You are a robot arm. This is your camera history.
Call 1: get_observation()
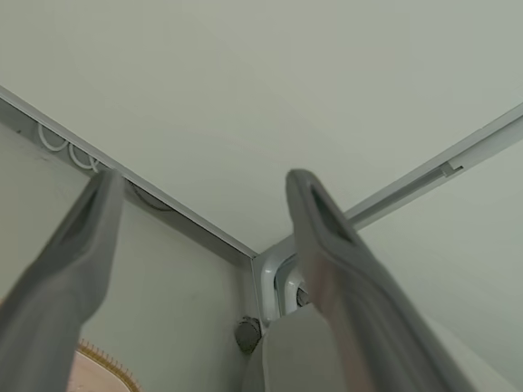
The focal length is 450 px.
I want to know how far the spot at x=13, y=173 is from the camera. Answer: 26.3 in
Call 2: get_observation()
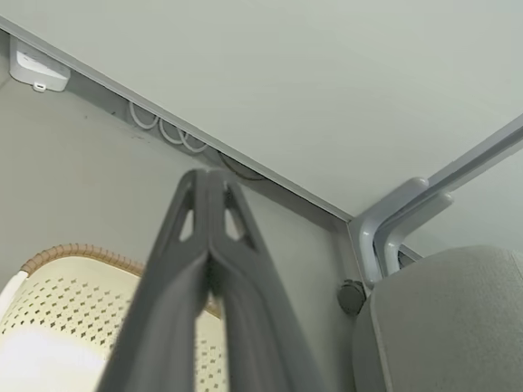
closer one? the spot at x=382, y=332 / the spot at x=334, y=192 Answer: The spot at x=382, y=332
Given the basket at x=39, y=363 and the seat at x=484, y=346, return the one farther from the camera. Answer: The seat
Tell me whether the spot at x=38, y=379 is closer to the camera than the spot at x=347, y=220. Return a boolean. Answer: True
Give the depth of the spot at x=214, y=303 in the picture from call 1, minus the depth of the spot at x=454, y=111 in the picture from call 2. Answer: 5.0 in
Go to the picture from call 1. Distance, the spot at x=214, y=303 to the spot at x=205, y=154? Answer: 12.1 in
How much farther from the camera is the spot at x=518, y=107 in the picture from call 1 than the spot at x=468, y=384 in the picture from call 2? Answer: 7.7 in
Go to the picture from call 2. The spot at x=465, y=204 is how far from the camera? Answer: 37.1 in
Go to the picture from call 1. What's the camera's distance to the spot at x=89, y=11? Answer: 22.3 in
